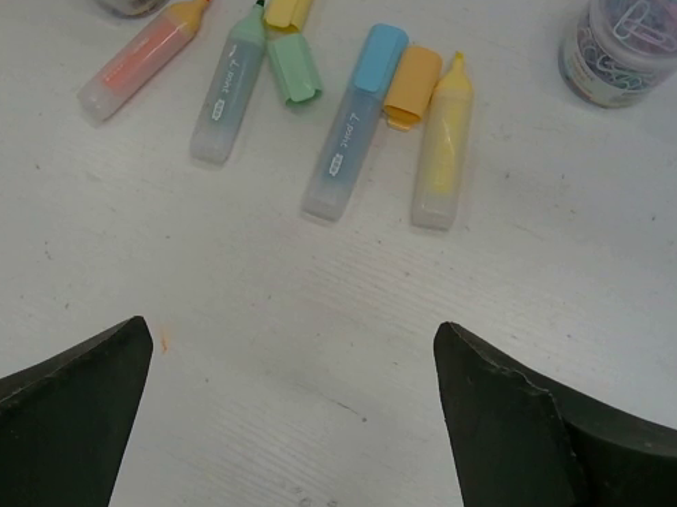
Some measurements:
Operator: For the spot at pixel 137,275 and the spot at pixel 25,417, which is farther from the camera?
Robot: spot at pixel 137,275
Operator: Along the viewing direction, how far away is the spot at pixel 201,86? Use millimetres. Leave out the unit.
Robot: 327
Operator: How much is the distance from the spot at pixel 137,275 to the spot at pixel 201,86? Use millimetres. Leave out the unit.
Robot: 121
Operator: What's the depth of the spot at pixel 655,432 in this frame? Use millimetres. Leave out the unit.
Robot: 76
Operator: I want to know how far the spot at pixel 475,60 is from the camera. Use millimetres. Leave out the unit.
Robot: 323
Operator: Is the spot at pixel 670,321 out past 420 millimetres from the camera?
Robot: no
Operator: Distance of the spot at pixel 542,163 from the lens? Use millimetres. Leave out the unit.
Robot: 311
